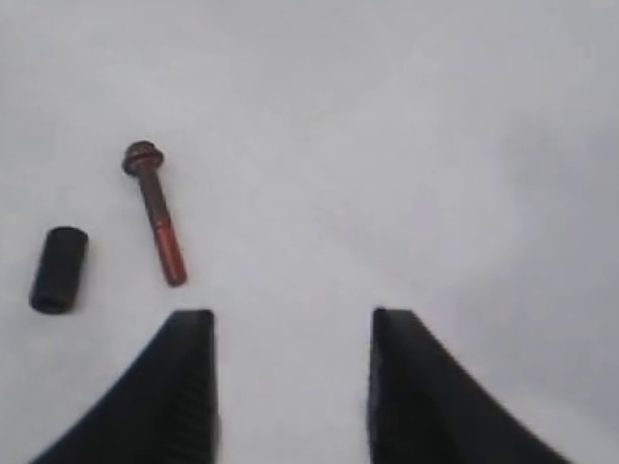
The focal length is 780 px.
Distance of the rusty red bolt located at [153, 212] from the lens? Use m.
0.338 meters.
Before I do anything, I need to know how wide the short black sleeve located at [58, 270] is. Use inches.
0.7 inches.
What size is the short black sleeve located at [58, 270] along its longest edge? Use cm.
3.6 centimeters.
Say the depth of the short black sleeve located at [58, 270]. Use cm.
31.2 centimeters.
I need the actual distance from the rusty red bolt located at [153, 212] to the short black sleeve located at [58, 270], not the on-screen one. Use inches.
1.9 inches.
